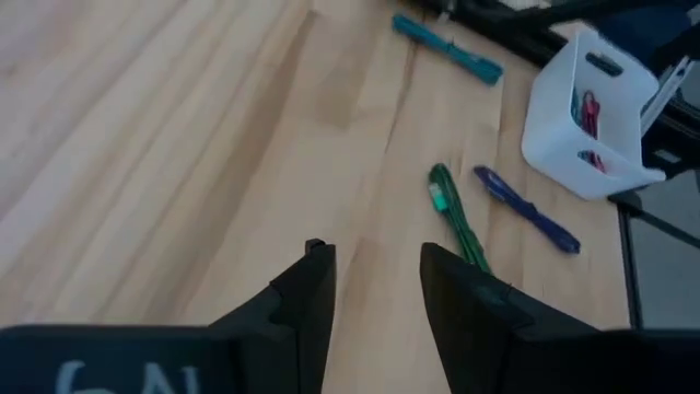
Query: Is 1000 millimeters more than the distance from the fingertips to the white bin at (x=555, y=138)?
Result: Yep
